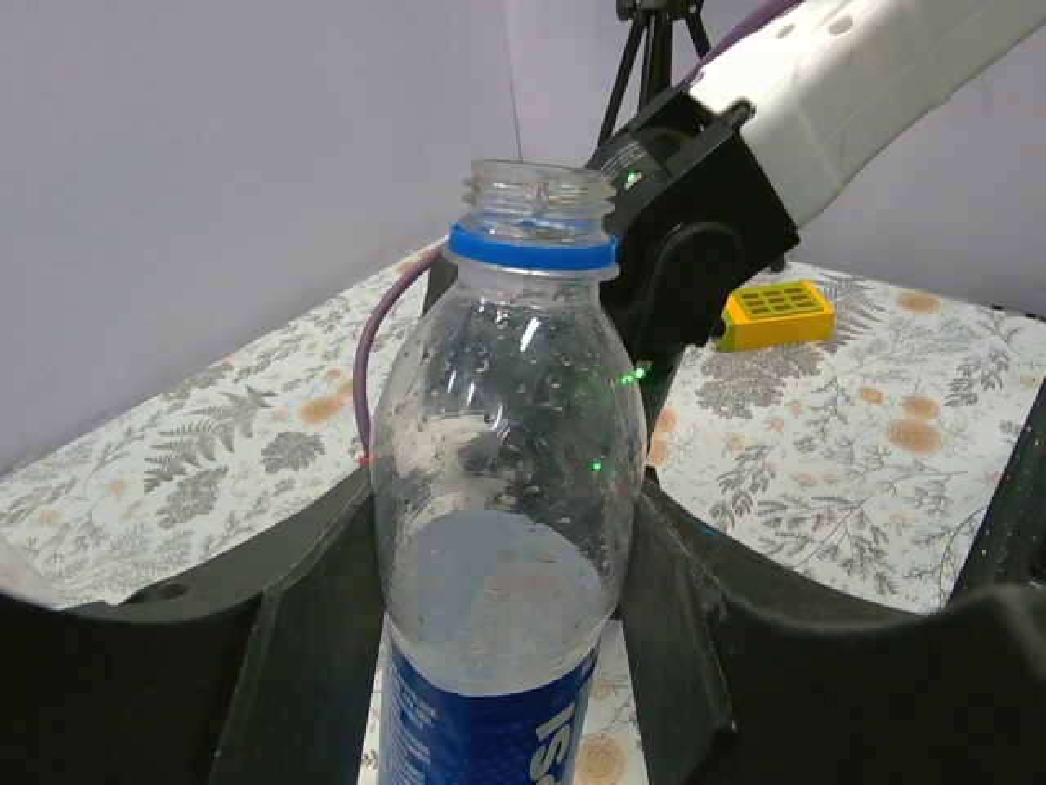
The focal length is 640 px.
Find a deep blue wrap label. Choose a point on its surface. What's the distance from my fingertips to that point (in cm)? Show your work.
Where the fingertips would meet: at (504, 476), depth ≈ 14.9 cm
Deep blue wrap label: at (442, 736), depth ≈ 12.8 cm
Ahead = object depth - fingertip depth = 12.8 - 14.9 = -2.1 cm
Right of the fingertips ≈ -1.2 cm
Down from the fingertips ≈ 5.0 cm
Distance = sqrt(ahead^2 + right^2 + down^2) = sqrt((-2.1)^2 + (-1.2)^2 + 5.0^2) = 5.6 cm
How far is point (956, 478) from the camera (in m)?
0.480
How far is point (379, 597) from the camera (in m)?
0.122
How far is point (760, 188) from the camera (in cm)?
23.2
